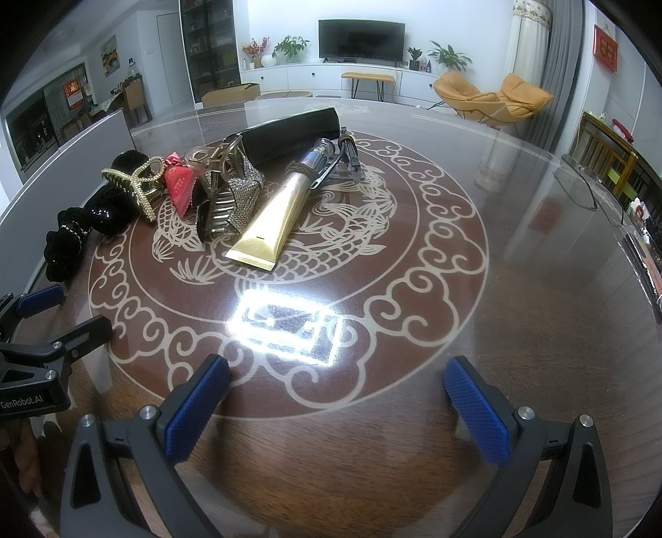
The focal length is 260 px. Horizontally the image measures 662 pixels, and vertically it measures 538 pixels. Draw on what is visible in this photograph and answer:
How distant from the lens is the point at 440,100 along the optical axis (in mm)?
1877

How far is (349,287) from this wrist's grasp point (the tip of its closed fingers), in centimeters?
3.9

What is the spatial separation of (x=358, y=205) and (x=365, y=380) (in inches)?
5.13

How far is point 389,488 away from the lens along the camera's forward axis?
0.271 feet

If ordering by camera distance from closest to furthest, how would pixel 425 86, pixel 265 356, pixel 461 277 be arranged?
pixel 265 356
pixel 461 277
pixel 425 86

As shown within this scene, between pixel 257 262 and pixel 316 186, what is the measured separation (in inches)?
3.08

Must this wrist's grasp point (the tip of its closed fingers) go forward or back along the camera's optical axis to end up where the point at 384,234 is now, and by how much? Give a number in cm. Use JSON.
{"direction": "forward", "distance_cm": 4.0}

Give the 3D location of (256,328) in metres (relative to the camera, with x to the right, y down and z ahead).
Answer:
(-0.041, 0.023, 0.128)

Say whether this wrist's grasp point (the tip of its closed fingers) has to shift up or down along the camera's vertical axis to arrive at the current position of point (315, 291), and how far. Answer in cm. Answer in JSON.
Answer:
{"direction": "up", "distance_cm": 3.3}

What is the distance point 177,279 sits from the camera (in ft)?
0.48

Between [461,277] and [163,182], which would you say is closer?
[461,277]

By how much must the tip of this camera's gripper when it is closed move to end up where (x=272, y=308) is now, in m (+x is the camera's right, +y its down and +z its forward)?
(-0.035, -0.024, 0.007)

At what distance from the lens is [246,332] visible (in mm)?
127

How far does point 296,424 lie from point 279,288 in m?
0.07

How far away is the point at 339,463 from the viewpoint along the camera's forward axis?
0.09 m

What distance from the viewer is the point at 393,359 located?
0.12m

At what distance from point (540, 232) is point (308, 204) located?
0.22 metres

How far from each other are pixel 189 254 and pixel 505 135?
55.2 cm

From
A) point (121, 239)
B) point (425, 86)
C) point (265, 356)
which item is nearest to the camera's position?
point (265, 356)

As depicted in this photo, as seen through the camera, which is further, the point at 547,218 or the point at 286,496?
the point at 547,218

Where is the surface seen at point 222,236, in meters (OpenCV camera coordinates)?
(-0.082, -0.036, 0.171)

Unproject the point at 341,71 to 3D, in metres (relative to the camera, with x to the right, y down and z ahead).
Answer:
(0.074, -2.136, 1.882)

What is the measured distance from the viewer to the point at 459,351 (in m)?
0.12

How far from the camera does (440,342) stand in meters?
0.12

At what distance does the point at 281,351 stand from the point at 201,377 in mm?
44

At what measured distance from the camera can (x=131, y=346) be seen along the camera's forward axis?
0.12m

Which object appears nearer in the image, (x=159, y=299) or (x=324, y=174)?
(x=159, y=299)
